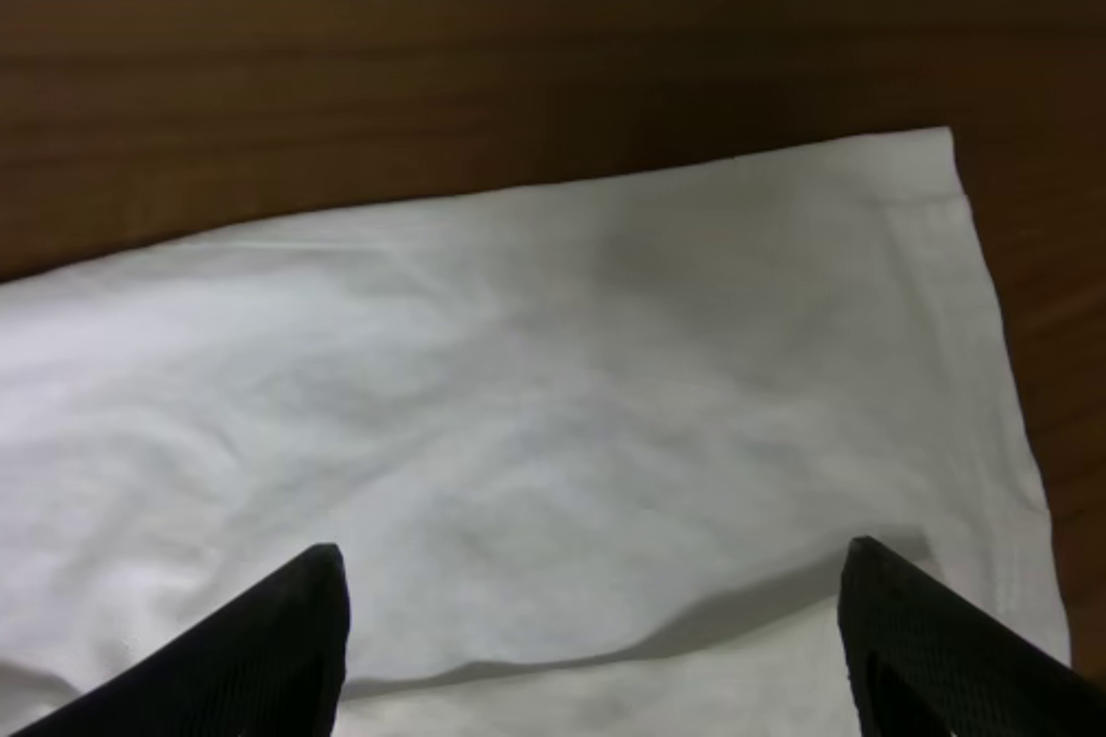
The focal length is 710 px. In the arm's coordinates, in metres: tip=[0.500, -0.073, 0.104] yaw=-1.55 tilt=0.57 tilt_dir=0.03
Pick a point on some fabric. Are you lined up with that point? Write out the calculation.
Fabric: pixel (595, 615)
Where the gripper would land: (590, 517)
Error right in the image ≈ 0.001 m
Error up in the image ≈ -0.027 m
Image right, in the arm's axes = (cos(yaw), sin(yaw)) = (cos(-1.55), sin(-1.55)) = (0.021, -1.000)
Image up, in the arm's axes = (-sin(yaw), cos(yaw)) = (1.000, 0.021)
Move = error right × image right + error up × image up = 0.001 × (0.021, -1.000) + (-0.027) × (1.000, 0.021) = (-0.027, -0.002) m
Goal = tip + move = (0.500, -0.073) + (-0.027, -0.002) = (0.473, -0.075) m
Length of the move = √((-0.027)² + (-0.002)²) = 0.027 m
Lined up (within 0.02 m)? 0.027 ≥ 0.02, so no
